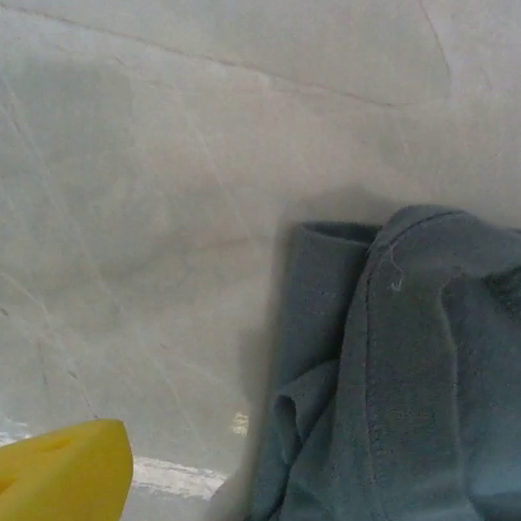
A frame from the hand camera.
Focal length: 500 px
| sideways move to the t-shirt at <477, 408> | 40 mm to the right |
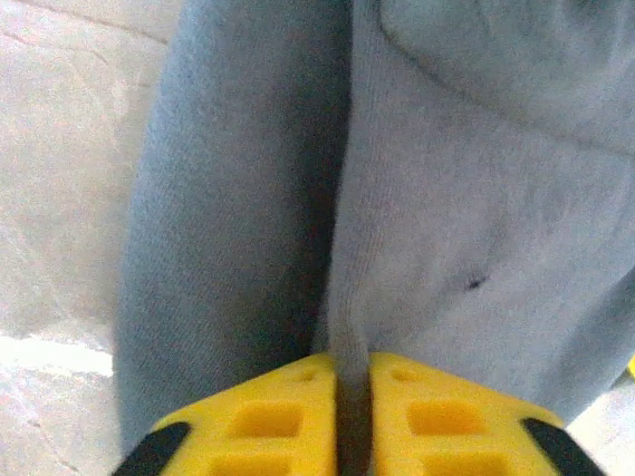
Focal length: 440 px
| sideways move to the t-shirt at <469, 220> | 31 mm to the right |
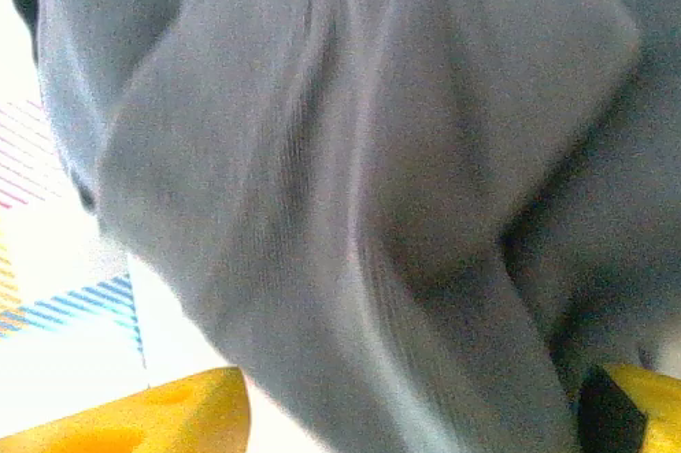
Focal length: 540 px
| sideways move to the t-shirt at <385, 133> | 5 mm to the left |
